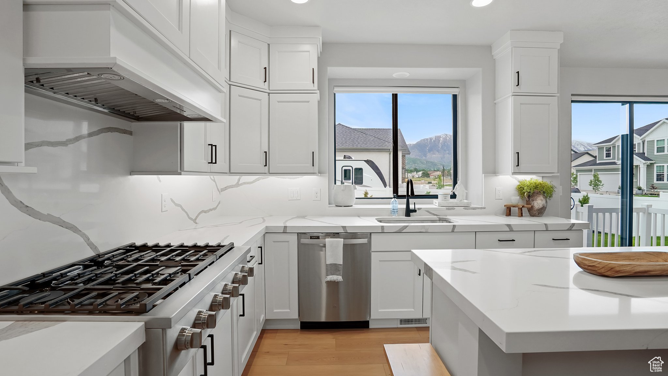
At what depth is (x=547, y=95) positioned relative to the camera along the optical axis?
3.05 meters

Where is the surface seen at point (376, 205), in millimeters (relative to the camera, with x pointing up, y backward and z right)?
(-188, -3578, 458)

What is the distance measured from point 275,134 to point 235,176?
23.8 inches

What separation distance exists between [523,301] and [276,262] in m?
2.03

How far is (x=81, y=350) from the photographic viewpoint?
71 centimetres

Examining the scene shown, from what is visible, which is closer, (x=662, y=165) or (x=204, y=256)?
(x=204, y=256)

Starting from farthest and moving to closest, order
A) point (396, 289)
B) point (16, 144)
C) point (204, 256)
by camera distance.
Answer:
point (396, 289)
point (204, 256)
point (16, 144)

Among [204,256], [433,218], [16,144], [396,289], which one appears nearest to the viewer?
[16,144]

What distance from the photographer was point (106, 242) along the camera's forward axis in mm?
1598

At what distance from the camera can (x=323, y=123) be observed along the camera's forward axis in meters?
3.21

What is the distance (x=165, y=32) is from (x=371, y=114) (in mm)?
2743

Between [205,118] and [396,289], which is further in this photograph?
[396,289]

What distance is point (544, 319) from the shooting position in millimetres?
789

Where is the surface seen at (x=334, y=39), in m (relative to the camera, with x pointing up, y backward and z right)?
(1.40, -3.14, 0.00)

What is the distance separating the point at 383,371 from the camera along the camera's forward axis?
2.16 metres

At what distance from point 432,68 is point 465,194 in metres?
1.31

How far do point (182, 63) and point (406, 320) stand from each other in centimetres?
251

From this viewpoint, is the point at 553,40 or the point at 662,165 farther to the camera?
the point at 662,165

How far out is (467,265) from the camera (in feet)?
4.21

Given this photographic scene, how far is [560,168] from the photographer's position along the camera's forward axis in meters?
3.62

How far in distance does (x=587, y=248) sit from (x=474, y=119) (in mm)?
2114

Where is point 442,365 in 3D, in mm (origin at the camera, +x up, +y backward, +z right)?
(-664, -1248, 408)

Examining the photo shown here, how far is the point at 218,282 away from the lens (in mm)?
1301
